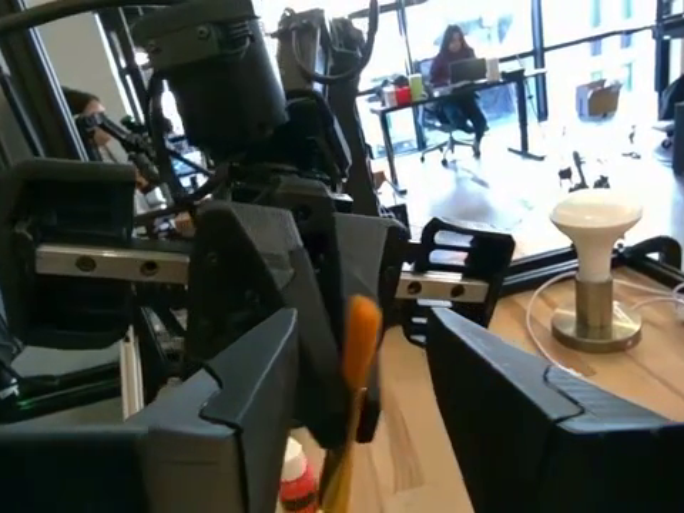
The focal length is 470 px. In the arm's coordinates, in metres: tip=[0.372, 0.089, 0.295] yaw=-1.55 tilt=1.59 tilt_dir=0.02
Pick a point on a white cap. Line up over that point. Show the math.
White cap: at (299, 465)
Where the gripper would land: (372, 331)
Offset right in the image ≈ -0.094 m
Offset up in the image ≈ 0.194 m (as if seen from straight overhead; perspective puts the point's pixel below the landing spot)
Image right, in the arm's axes = (cos(yaw), sin(yaw)) = (cos(-1.55), sin(-1.55)) = (0.021, -1.000)
Image up, in the arm's axes = (-sin(yaw), cos(yaw)) = (1.000, 0.021)
Move = offset right × image right + offset up × image up = -0.094 × (0.021, -1.000) + 0.194 × (1.000, 0.021) = (0.192, 0.098) m
New position = tip + move = (0.372, 0.089) + (0.192, 0.098) = (0.564, 0.187) m
Distance to move = √(0.192² + 0.098²) = 0.216 m
Already lined up (within 0.02 m)? 0.216 ≥ 0.02, so no
